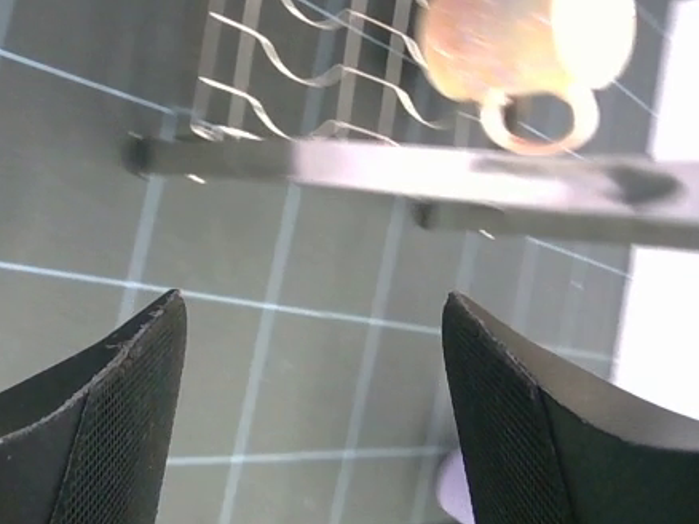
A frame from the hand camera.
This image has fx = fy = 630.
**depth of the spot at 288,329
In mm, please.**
Approximately 457 mm.

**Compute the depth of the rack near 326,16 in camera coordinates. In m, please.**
Approximately 0.447 m.

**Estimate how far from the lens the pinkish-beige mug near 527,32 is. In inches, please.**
Approximately 15.0 in.

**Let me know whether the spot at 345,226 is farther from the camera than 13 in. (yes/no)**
Yes.

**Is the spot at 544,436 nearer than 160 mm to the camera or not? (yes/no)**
Yes.

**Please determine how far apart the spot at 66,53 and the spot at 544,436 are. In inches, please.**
Approximately 13.3 in.

